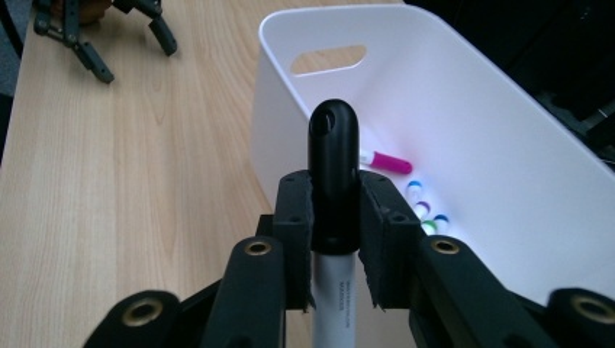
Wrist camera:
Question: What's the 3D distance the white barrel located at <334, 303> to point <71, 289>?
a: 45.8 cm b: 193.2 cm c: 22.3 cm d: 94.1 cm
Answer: c

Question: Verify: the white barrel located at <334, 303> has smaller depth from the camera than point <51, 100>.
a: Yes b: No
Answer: a

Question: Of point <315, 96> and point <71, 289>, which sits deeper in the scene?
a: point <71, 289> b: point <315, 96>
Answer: b

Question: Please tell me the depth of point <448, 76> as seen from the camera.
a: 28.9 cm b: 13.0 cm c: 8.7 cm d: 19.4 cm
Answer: a

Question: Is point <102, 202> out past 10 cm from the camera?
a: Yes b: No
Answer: a

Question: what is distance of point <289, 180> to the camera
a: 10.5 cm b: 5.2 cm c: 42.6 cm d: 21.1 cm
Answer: a

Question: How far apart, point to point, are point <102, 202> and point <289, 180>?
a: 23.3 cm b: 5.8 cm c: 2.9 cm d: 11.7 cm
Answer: a

